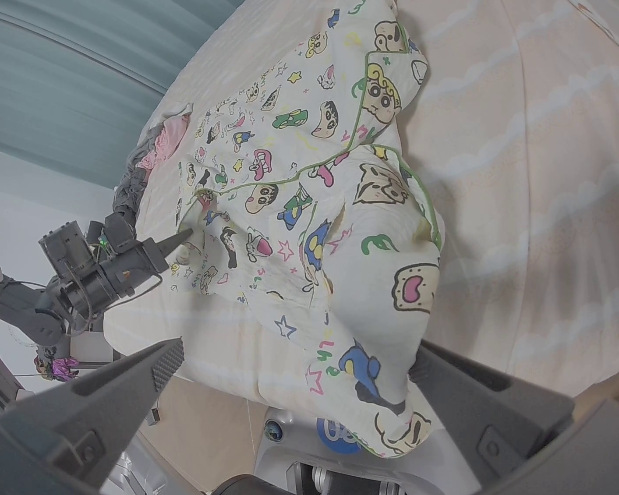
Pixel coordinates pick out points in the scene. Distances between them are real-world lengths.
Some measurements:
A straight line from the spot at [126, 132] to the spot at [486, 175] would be 2295 millimeters long.
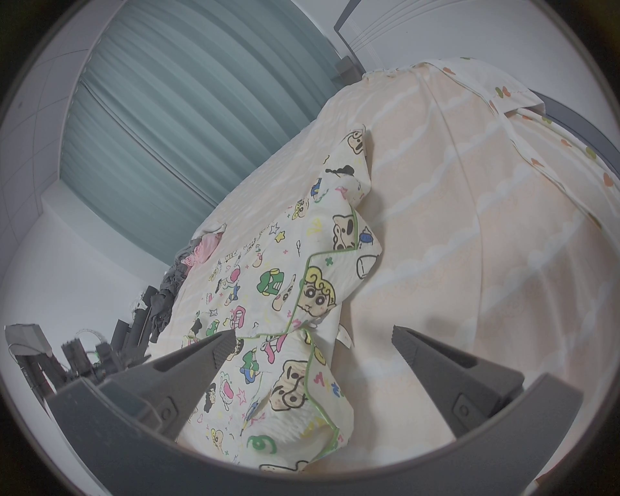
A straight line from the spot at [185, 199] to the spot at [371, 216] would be 1945 millimeters long.
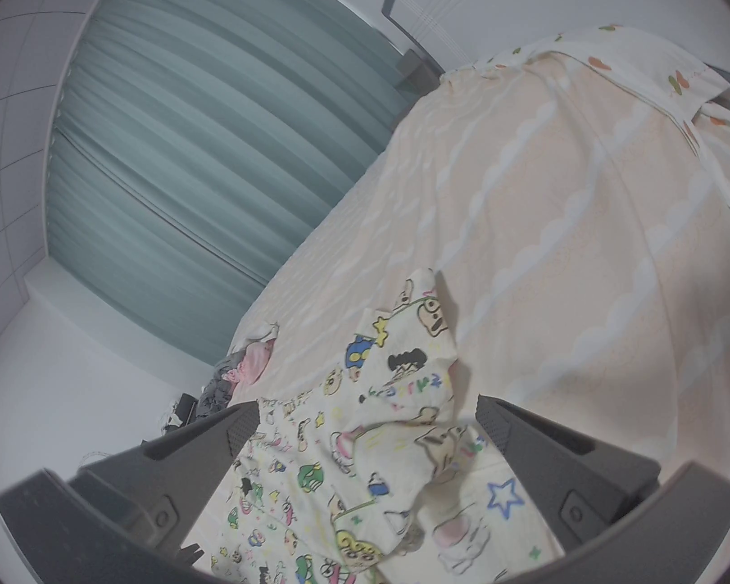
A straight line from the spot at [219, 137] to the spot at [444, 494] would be 1671 millimeters long.
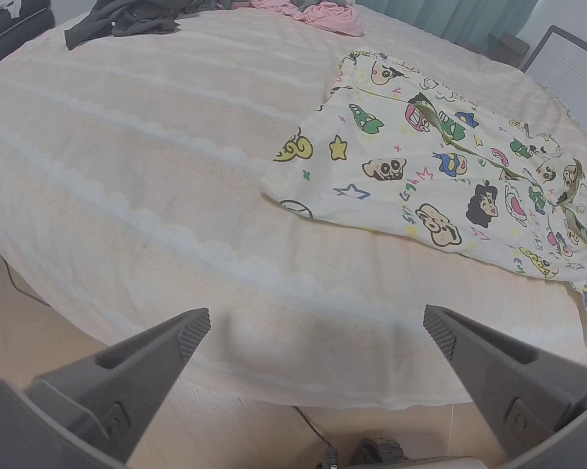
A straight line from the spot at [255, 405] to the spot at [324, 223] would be 123 millimeters long.
